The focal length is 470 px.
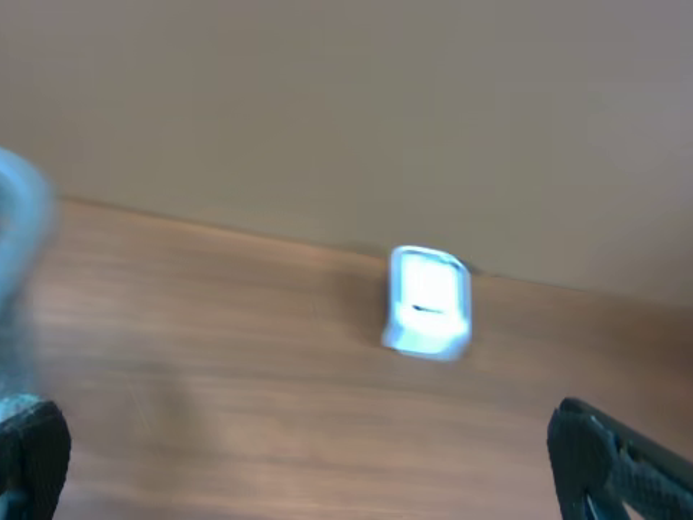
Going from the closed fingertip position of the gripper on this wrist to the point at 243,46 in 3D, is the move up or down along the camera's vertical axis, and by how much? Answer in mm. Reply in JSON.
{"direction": "up", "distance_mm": 266}

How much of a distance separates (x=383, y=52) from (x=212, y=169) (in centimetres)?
26.7

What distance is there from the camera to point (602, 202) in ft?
2.21

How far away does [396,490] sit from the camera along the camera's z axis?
1.662ft

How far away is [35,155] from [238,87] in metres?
0.30

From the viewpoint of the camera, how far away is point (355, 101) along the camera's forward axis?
0.56 m

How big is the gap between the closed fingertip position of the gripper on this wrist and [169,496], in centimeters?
42.9

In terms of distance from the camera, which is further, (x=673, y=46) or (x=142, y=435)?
(x=673, y=46)

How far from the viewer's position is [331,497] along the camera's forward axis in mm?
483

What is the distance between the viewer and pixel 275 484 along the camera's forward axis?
0.47 meters

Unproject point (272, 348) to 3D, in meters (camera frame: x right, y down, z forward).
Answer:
(-0.094, 0.111, 0.583)

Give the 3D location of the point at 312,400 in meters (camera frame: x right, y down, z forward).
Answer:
(-0.041, 0.166, 0.550)

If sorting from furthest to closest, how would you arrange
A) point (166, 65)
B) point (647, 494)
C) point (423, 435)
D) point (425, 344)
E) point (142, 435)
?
point (425, 344) > point (423, 435) > point (166, 65) > point (142, 435) > point (647, 494)

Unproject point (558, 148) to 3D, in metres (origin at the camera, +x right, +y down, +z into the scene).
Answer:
(0.265, -0.141, 0.609)

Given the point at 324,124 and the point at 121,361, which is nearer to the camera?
the point at 121,361

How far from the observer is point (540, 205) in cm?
67.7

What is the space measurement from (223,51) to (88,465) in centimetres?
45.1

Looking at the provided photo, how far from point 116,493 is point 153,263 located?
294mm

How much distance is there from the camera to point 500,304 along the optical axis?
74.7 centimetres

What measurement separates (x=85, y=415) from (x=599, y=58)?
2.182 ft

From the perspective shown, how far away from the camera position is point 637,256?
757mm

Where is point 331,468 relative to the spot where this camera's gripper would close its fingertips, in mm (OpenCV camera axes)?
(-9, 190, 408)

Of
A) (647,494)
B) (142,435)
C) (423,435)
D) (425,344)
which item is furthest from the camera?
(425,344)

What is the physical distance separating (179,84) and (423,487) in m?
0.53

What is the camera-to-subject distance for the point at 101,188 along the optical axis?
64.1cm

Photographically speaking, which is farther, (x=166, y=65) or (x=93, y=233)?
(x=93, y=233)

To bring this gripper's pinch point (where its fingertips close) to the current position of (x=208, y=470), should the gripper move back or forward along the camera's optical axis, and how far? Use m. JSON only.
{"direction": "forward", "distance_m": 0.371}
